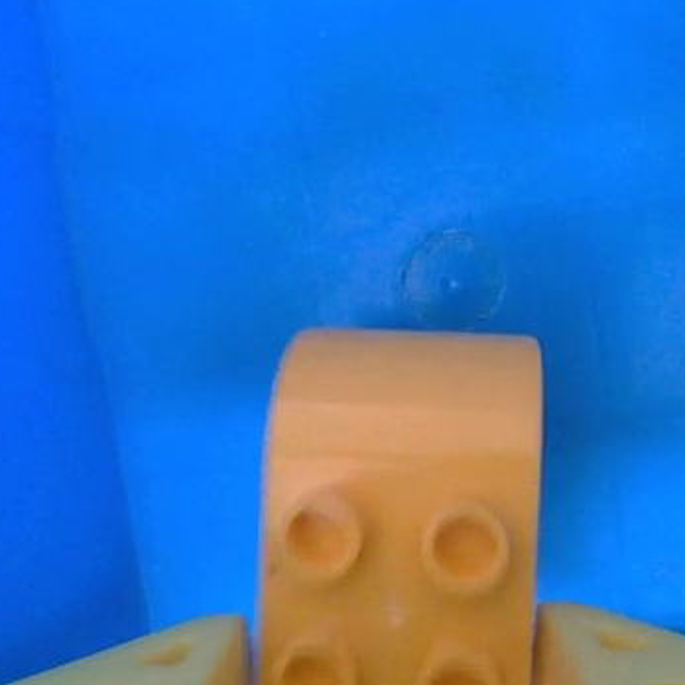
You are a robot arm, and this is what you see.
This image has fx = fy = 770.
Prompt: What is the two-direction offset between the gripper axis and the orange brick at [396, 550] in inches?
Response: Shift it 0.0 inches to the right and 0.7 inches up.

